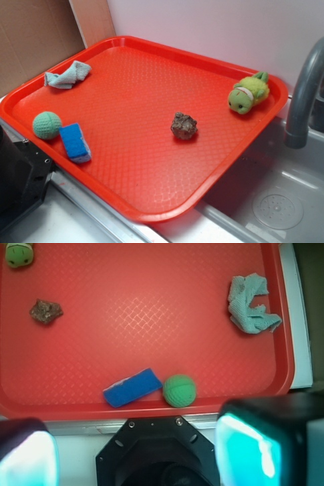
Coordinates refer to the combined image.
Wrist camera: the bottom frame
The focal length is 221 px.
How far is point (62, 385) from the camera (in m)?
0.29
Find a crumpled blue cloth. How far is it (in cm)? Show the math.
Position in the image: (242, 311)
Endpoints: (245, 276), (259, 333)
Apparent size = √((259 - 245)² + (333 - 276)²) = 59 px
Real size ≈ 7.7 cm
Depth = focal length · real size / apparent size = 221 · 7.7 / 59 = 28.8 cm
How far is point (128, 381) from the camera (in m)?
0.27
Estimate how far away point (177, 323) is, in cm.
29.7
